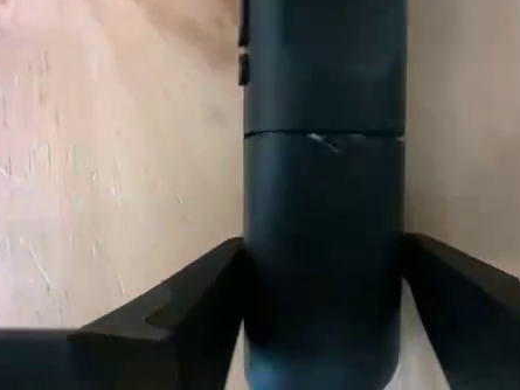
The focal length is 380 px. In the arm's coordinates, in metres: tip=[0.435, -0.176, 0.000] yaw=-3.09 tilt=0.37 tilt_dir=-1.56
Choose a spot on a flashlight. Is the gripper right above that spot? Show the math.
Flashlight: pixel (324, 238)
Where the gripper would land: (329, 248)
Gap right in the picture ≈ -0.004 m
Gap up in the picture ≈ 0.006 m
Picture right, in the arm's axes = (cos(yaw), sin(yaw)) = (cos(-3.09), sin(-3.09)) = (-0.999, -0.052)
Picture up, in the arm's axes = (-sin(yaw), cos(yaw)) = (0.052, -0.999)
Move = gap right × picture right + gap up × picture up = -0.004 × (-0.999, -0.052) + 0.006 × (0.052, -0.999) = (0.004, -0.006) m
New position = tip + move = (0.435, -0.176) + (0.004, -0.006) = (0.439, -0.182) m
Distance to move = √(0.004² + (-0.006)²) = 0.007 m
Lined up (within 0.02 m)? 0.007 < 0.02, so yes
